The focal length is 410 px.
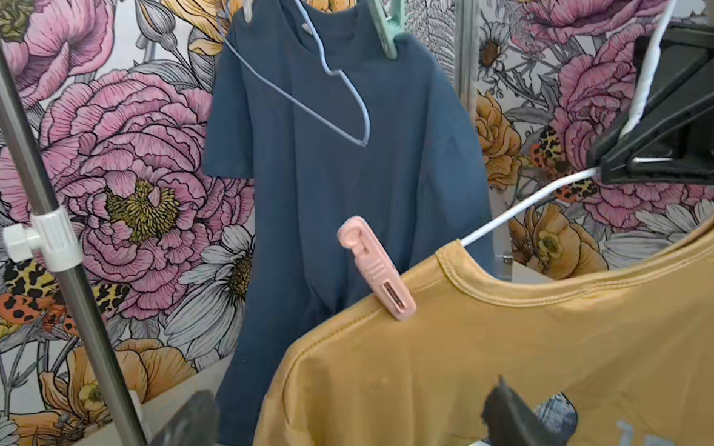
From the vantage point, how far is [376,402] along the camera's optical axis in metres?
0.23

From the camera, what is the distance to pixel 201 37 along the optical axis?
0.58 meters

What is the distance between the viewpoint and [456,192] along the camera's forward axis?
0.31 meters

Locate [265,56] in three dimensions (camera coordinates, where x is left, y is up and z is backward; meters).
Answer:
(0.117, 0.202, -0.508)

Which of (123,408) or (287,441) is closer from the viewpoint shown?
(287,441)

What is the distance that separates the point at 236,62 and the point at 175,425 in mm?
578

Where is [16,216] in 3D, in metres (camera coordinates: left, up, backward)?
(0.430, 0.010, -0.516)

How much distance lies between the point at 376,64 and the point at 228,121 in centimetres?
32.9

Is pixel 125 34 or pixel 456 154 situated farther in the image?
pixel 125 34

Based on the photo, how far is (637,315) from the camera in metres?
0.25

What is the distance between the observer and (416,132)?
329 millimetres

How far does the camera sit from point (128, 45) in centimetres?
52.7

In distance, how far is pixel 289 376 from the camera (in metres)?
0.22

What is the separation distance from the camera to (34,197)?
0.34 m

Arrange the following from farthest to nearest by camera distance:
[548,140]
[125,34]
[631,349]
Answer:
[548,140]
[125,34]
[631,349]

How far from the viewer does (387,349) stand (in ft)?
0.74

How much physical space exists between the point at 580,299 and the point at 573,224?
0.73 meters

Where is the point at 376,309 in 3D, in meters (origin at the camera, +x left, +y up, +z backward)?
(-0.010, -0.042, -0.222)

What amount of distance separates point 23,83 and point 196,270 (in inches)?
13.44

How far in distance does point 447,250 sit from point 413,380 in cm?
7.1

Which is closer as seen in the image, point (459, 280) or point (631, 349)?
point (459, 280)

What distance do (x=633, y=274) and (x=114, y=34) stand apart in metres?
0.61

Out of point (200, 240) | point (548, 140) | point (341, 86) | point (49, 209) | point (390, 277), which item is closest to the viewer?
point (390, 277)
